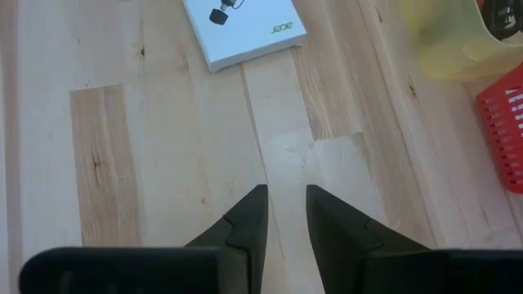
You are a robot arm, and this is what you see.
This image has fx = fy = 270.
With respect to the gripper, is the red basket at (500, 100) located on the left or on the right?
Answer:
right
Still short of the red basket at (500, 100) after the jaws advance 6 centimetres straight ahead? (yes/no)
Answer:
yes
